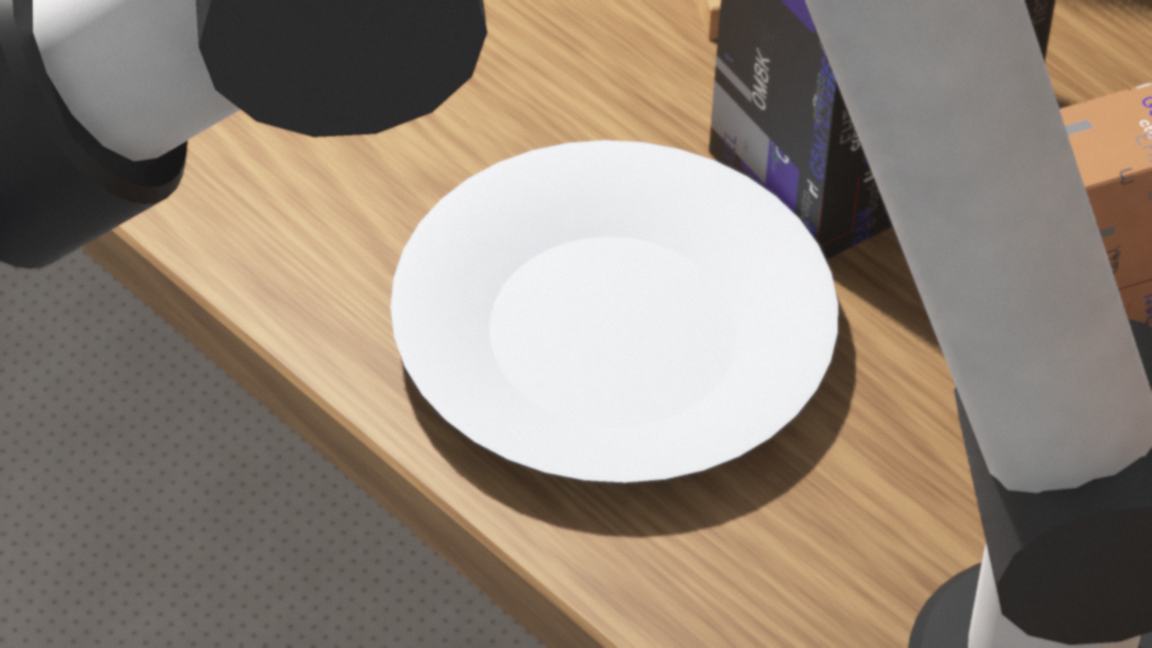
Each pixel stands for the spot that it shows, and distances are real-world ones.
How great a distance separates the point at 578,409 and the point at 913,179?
32.0 cm

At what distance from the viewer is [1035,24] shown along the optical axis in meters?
1.268

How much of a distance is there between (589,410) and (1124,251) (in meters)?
0.181

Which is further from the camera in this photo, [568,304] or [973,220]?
[568,304]

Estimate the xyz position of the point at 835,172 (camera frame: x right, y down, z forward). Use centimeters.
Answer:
(8.6, -5.0, 125.8)

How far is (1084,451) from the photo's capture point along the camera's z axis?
1.028 meters

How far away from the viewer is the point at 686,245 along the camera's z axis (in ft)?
4.226

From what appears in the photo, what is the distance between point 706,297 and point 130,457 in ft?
2.849

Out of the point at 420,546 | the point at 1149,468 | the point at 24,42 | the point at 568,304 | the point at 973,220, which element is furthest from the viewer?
the point at 420,546

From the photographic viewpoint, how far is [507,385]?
4.091ft

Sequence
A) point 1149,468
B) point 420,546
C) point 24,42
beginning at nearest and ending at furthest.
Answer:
1. point 24,42
2. point 1149,468
3. point 420,546

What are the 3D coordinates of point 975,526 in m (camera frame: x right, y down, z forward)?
(0.128, 0.065, 1.222)

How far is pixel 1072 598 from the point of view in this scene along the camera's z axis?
1.062 metres

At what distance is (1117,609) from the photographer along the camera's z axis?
1.069 metres

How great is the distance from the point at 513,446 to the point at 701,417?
2.55 inches

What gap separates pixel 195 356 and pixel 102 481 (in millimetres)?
101

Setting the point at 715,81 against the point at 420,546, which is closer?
the point at 715,81

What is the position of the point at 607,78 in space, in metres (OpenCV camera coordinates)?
(0.011, -0.087, 1.345)

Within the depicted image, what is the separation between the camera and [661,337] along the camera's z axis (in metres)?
1.264

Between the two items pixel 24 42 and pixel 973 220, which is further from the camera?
pixel 973 220

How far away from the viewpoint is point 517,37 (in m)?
1.357

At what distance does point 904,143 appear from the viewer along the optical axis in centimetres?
92.9

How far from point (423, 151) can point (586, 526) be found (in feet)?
0.563
